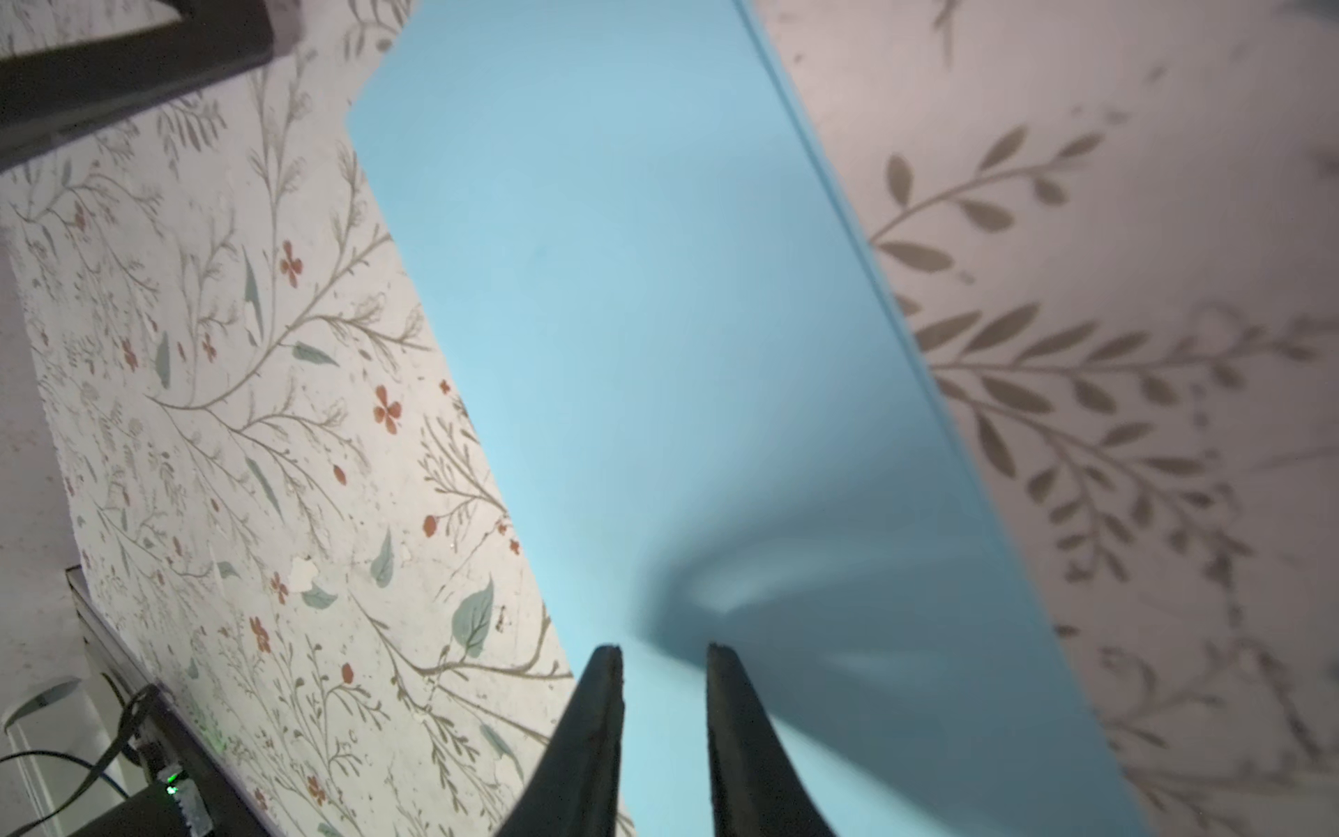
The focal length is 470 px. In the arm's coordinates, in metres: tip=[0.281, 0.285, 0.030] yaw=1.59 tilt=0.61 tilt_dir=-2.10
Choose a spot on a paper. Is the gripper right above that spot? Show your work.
Paper: pixel (653, 326)
Going straight down, the gripper lands at: (688, 641)
Error right in the image ≈ -0.007 m
Error up in the image ≈ 0.065 m
Image right, in the arm's axes = (cos(yaw), sin(yaw)) = (cos(1.59), sin(1.59)) = (-0.019, 1.000)
Image up, in the arm's axes = (-sin(yaw), cos(yaw)) = (-1.000, -0.019)
Move = error right × image right + error up × image up = -0.007 × (-0.019, 1.000) + 0.065 × (-1.000, -0.019) = (-0.065, -0.008) m
Target = tip + move = (0.281, 0.285) + (-0.065, -0.008) = (0.216, 0.277) m
Length of the move = √((-0.065)² + (-0.008)²) = 0.065 m
Lined up (within 0.02 m)? 0.065 ≥ 0.02, so no
